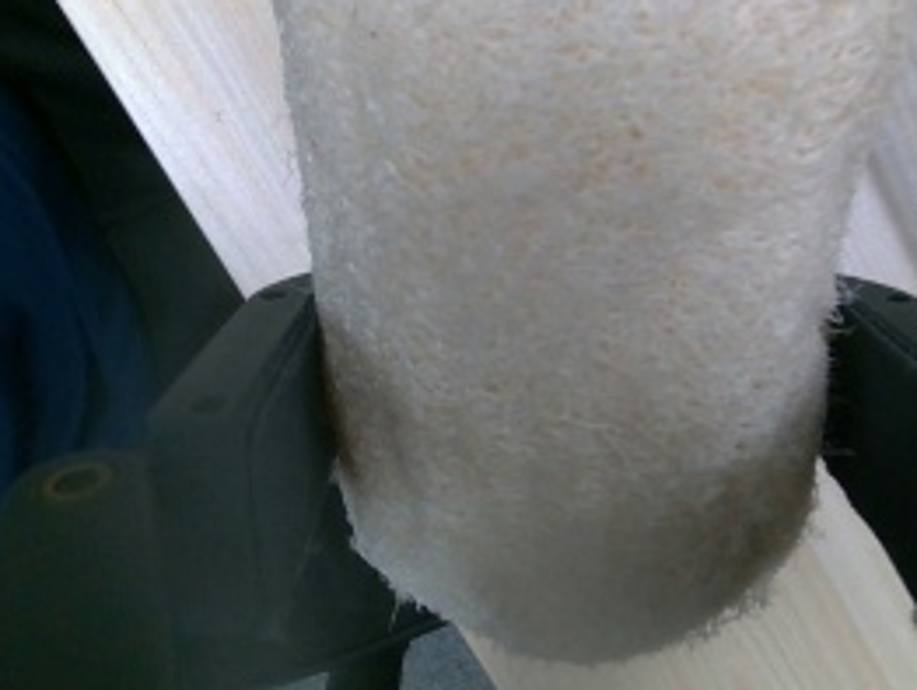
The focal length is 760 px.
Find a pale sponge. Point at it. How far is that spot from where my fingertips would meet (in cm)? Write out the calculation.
Where the fingertips would meet: pixel (566, 320), depth ≈ 11.2 cm
Pale sponge: pixel (586, 68), depth ≈ 5.8 cm
Forward = object depth - fingertip depth = 5.8 - 11.2 = -5.4 cm
Right of the fingertips ≈ -0.3 cm
Down from the fingertips ≈ -2.2 cm
Total distance = sqrt(forward^2 + right^2 + down^2) = sqrt((-5.4)^2 + (-0.3)^2 + (-2.2)^2) = 5.8 cm
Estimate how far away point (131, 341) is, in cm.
28.0
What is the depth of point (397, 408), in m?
0.08
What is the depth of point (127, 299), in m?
0.28
